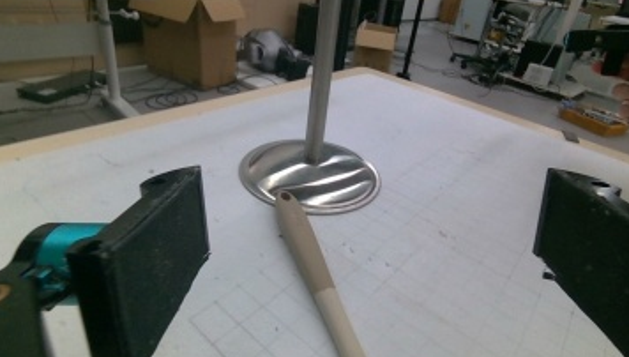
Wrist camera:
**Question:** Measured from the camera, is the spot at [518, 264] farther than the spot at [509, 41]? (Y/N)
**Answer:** N.

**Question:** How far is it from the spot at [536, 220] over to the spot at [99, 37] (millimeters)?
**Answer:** 1930

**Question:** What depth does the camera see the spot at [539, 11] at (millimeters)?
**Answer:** 3463

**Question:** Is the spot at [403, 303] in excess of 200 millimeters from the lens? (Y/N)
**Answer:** Y.

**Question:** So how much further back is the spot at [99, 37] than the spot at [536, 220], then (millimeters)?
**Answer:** 1359

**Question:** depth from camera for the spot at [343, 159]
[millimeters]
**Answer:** 432

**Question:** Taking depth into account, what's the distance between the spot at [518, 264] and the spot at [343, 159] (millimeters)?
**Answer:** 203

